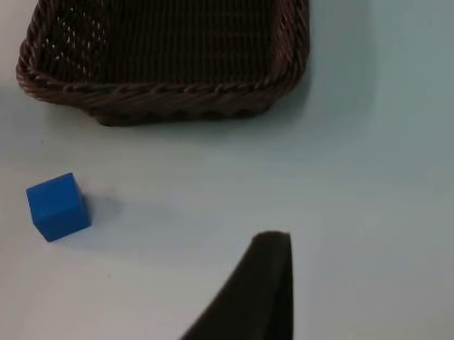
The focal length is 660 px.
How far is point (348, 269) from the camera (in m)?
0.410
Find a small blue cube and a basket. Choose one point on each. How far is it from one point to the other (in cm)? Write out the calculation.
Small blue cube: at (57, 204), depth: about 41.7 cm
Basket: at (171, 16), depth: about 55.4 cm
Offset across the image: about 14.1 cm
Depth offset = 55.4 - 41.7 = 13.7 cm
Total distance = sqrt(offset across the image^2 + depth offset^2) = sqrt(14.1^2 + 13.7^2) = 19.7 cm
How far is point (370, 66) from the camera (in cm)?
52.1
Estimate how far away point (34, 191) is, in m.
0.423
